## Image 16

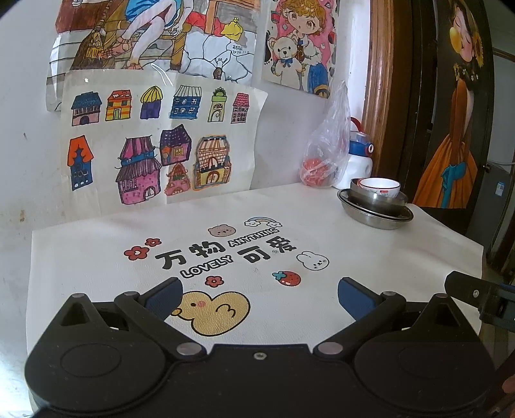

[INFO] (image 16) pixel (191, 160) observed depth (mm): 405
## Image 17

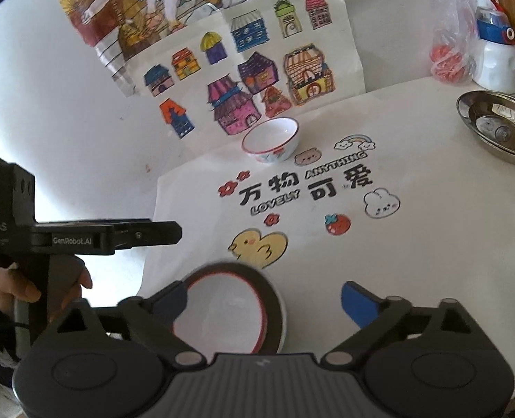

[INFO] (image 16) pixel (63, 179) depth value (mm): 267
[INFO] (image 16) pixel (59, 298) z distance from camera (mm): 169
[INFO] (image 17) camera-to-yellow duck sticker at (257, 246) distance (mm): 285
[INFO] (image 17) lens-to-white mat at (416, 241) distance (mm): 206
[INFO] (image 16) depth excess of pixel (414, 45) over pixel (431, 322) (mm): 472
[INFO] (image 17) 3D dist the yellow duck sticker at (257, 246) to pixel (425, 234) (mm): 180
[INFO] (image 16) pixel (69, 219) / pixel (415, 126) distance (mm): 1002
